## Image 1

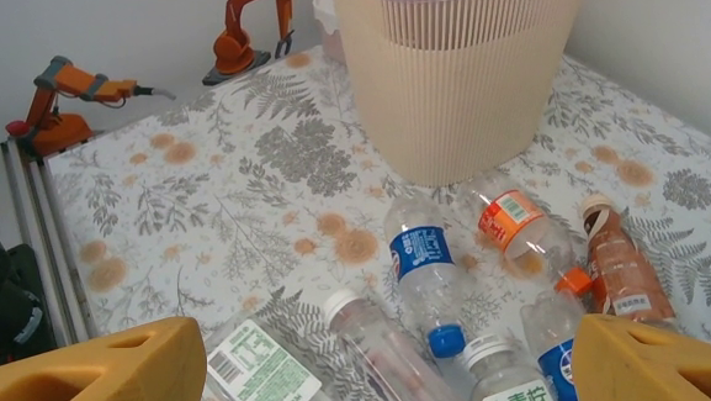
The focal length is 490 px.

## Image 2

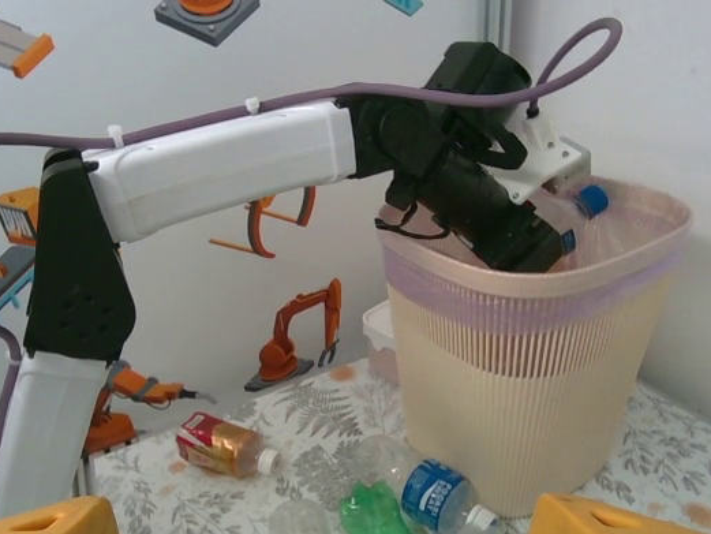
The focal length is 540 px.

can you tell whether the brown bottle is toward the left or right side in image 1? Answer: Right.
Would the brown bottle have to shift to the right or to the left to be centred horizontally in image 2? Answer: Right.
